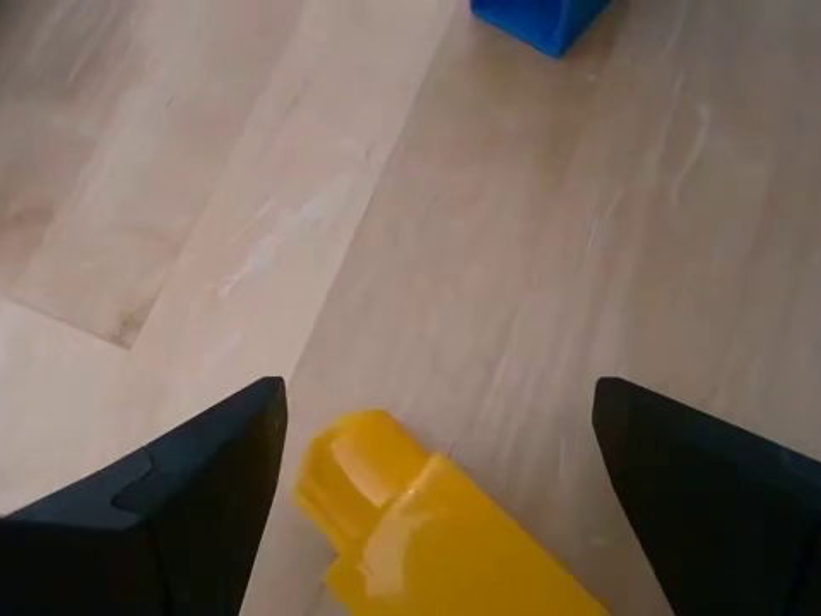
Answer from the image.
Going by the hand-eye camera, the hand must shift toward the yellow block down.
